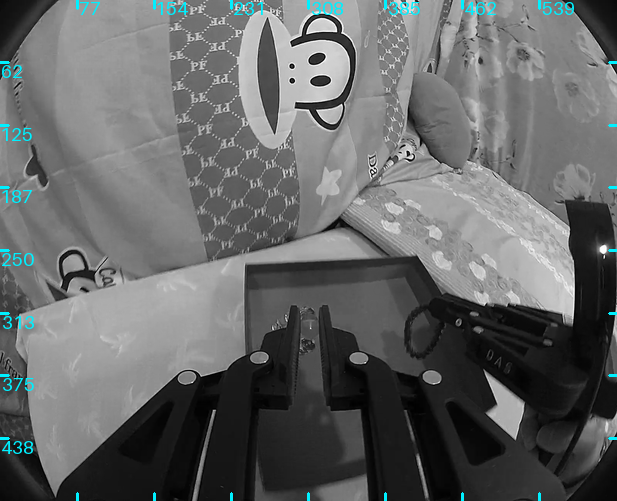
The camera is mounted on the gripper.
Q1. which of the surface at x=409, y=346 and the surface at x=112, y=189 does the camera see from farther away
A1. the surface at x=409, y=346

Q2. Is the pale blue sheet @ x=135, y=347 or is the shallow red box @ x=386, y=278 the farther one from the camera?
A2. the shallow red box

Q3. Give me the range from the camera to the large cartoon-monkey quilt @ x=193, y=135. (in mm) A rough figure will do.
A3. approx. 217 mm

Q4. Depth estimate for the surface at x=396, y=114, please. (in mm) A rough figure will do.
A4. approx. 460 mm

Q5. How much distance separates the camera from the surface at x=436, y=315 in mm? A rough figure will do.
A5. approx. 171 mm

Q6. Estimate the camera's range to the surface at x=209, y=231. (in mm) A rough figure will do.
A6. approx. 288 mm

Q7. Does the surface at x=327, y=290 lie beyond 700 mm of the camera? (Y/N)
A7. N

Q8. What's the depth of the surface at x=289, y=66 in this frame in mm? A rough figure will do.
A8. approx. 234 mm

